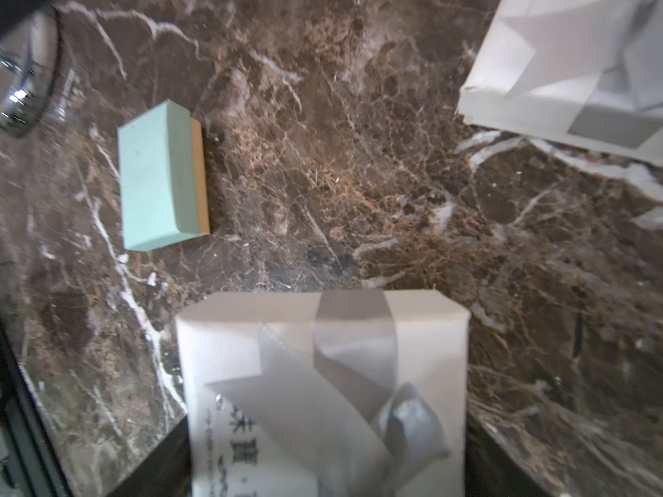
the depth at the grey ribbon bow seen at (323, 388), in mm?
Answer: 64 millimeters
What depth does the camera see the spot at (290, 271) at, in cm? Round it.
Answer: 16 centimeters
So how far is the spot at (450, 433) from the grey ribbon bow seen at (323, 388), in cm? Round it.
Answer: 3 centimeters
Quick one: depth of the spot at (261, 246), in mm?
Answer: 172 millimeters
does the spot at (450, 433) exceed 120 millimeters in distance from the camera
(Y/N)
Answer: N
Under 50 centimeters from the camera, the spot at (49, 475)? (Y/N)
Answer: Y
